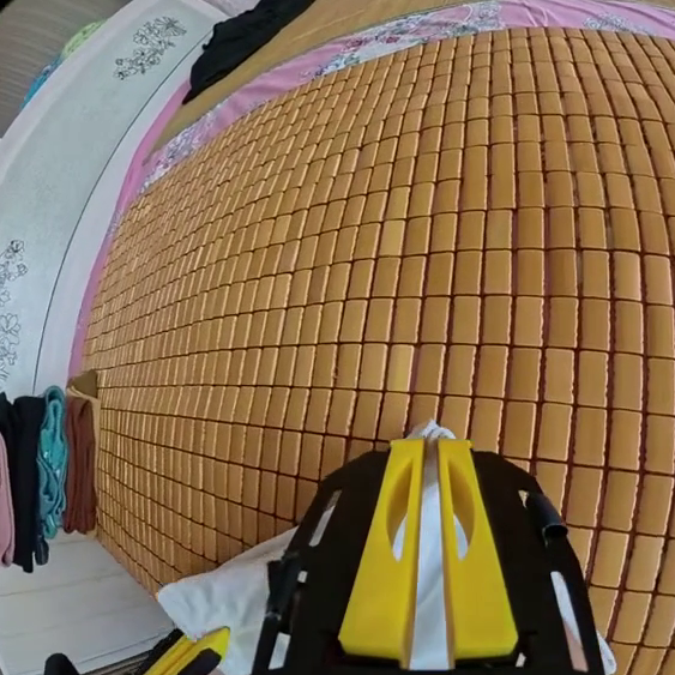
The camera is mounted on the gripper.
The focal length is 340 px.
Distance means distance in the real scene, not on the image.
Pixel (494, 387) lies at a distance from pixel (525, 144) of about 226 millimeters.
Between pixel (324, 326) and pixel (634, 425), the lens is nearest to pixel (634, 425).
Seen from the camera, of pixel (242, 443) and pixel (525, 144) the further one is pixel (242, 443).
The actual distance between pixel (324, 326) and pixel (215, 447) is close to 180 millimeters.
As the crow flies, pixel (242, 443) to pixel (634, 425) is 337 millimeters.
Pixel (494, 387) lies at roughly 207 millimeters from the camera.
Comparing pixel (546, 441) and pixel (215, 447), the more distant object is pixel (215, 447).
